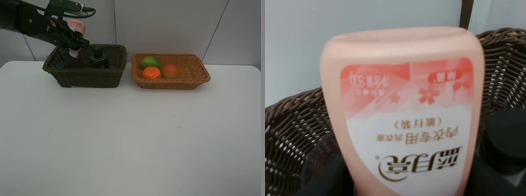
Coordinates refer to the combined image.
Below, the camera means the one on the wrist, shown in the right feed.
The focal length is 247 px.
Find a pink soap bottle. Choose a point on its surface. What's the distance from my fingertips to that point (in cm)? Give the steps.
Where the fingertips would meet: pixel (404, 160), depth: about 12.4 cm
Pink soap bottle: pixel (403, 110), depth: about 7.4 cm
Forward = object depth - fingertip depth = 7.4 - 12.4 = -5.0 cm
Right of the fingertips: about -0.2 cm
Down from the fingertips: about -2.7 cm
Total distance = sqrt(forward^2 + right^2 + down^2) = sqrt((-5.0)^2 + (-0.2)^2 + (-2.7)^2) = 5.7 cm
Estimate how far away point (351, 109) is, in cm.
7.5
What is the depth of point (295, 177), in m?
0.29
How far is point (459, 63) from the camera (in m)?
0.07
